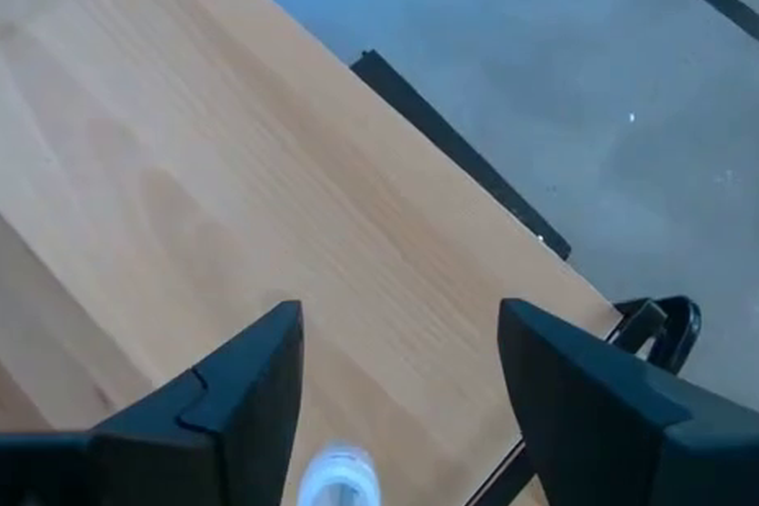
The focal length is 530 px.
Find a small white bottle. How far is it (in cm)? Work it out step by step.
Pixel: (339, 492)
Edges: (301, 483), (378, 483)
Size in pixels = 378 - 301 = 77 px
Physical size ≈ 2.9 cm
Distance = focal length × physical size / size in pixels = 530 × 2.9 / 77 = 20.0 cm
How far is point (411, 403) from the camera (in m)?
0.265
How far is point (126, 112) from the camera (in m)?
0.300
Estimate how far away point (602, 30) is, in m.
1.429
